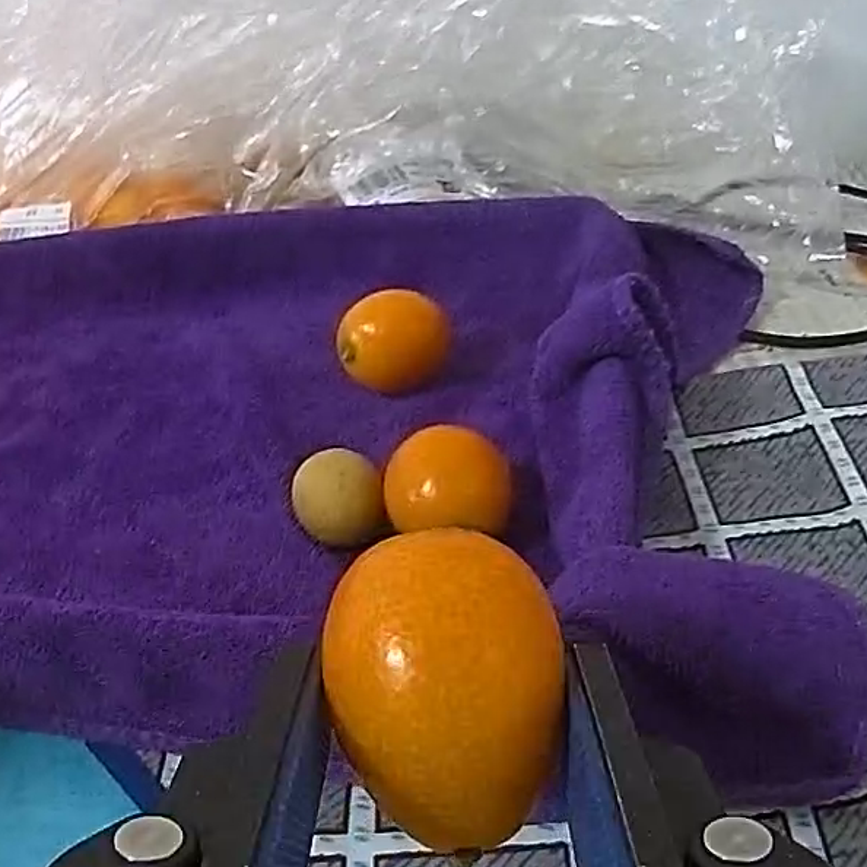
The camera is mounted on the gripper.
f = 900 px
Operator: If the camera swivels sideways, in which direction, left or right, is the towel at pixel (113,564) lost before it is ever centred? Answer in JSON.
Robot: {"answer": "right"}
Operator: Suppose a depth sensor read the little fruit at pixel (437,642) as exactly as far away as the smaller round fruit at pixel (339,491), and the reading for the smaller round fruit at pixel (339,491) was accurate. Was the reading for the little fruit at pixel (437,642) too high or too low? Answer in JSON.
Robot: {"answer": "too high"}
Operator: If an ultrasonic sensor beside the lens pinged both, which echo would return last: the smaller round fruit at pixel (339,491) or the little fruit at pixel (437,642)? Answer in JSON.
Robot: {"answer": "the smaller round fruit"}
